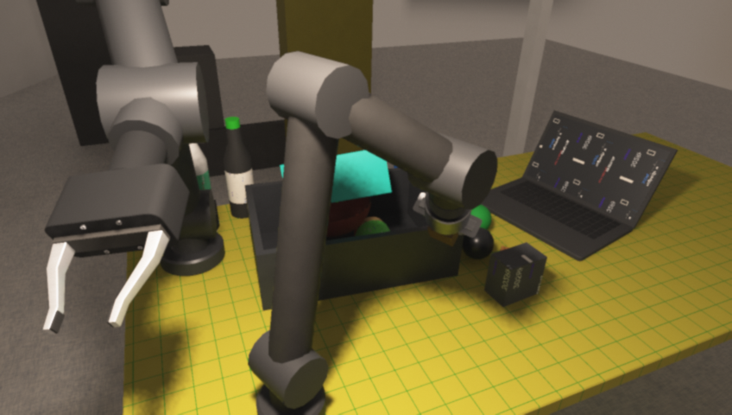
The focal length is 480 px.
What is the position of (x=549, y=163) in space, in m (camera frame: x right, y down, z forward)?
(0.481, -0.114, 1.249)

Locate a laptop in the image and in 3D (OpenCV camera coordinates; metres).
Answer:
(582, 186), at (0.536, -0.052, 1.180)

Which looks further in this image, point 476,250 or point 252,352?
point 476,250

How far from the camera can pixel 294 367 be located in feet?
1.893

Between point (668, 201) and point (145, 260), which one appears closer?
point (145, 260)

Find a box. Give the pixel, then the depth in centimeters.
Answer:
[514, 273], 83.0 centimeters

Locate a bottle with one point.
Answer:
[236, 169]

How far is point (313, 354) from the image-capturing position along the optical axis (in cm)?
59.9

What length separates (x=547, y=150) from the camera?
49.49 inches

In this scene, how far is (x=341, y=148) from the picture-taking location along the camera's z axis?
7.919ft

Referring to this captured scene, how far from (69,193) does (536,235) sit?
896 millimetres

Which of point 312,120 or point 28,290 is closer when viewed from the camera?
point 312,120

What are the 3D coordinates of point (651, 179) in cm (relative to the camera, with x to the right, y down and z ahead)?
(64.1, -6.3, 107.0)

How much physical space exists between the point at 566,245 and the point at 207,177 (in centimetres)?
80.0

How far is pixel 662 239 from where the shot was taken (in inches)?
41.93

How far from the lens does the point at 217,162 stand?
2639 millimetres

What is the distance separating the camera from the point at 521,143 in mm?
2453

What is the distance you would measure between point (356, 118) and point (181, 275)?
0.599m

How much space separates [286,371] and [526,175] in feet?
3.075

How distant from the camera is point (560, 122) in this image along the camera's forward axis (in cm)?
124.0

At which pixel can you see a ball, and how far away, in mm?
(478, 245), 948 mm
